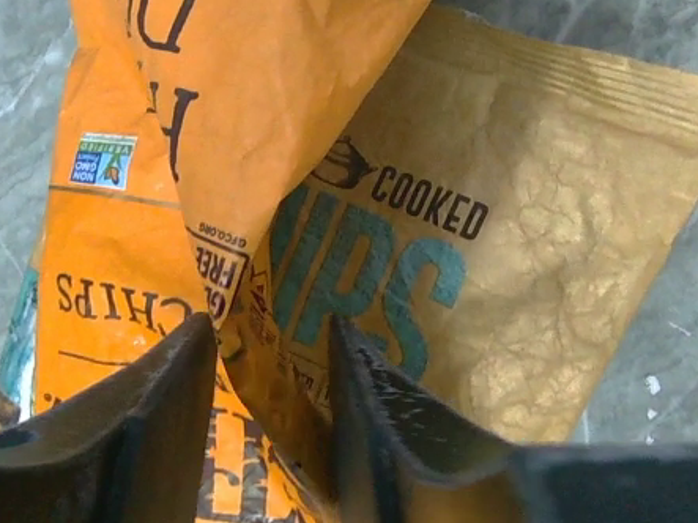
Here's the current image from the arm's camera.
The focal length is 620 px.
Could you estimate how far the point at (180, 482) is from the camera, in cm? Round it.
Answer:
Roughly 11 centimetres.
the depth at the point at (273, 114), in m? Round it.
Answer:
0.11 metres or so.
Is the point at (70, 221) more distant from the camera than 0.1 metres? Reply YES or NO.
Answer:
YES
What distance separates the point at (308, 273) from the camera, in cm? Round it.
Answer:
21 centimetres, roughly.
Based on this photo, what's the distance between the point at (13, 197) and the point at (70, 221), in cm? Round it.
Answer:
~8 centimetres
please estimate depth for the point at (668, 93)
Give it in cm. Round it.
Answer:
The depth is 18 centimetres.
